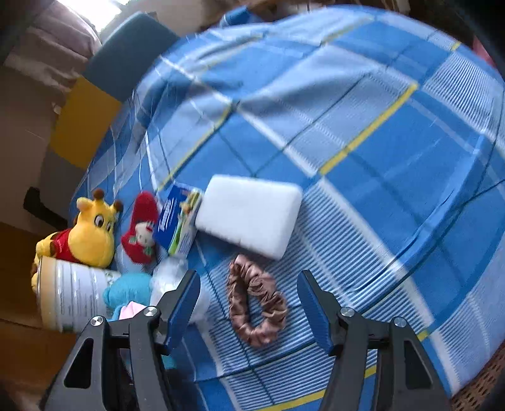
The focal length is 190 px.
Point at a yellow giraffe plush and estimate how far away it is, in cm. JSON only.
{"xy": [92, 234], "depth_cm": 26.2}
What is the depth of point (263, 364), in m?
0.129
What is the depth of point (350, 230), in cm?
12.7
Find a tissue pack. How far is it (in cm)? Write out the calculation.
Location: (180, 224)
Opposite edges: (171, 255), (184, 187)
Size in pixels = √((184 − 171)² + (255 − 187)²) = 69 px
Real size ≈ 7.4 cm
Distance from the camera = focal length × real size ÷ size in pixels = 190 × 7.4 ÷ 69 = 20.4 cm
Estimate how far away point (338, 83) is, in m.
0.155
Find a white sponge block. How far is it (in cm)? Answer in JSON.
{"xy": [249, 215], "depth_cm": 15.7}
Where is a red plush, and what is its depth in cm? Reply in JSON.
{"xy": [140, 234], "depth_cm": 22.7}
